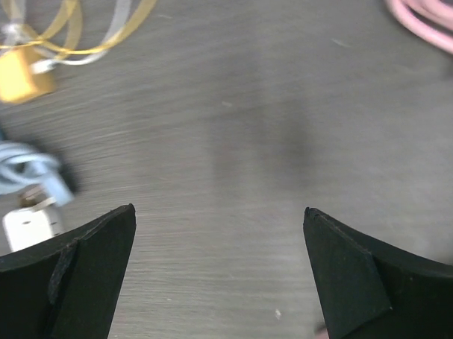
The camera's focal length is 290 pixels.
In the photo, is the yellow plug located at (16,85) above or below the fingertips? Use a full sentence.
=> The yellow plug located at (16,85) appears above the fingertips in the photo.
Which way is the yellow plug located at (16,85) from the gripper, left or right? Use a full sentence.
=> The yellow plug located at (16,85) lies to the gripper's left.
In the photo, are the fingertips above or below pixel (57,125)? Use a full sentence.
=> In the photo, the fingertips are below pixel (57,125).
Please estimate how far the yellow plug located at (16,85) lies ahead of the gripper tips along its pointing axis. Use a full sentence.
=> Along where the gripper points, the separation between its tips and the yellow plug located at (16,85) is 15.8 centimetres.
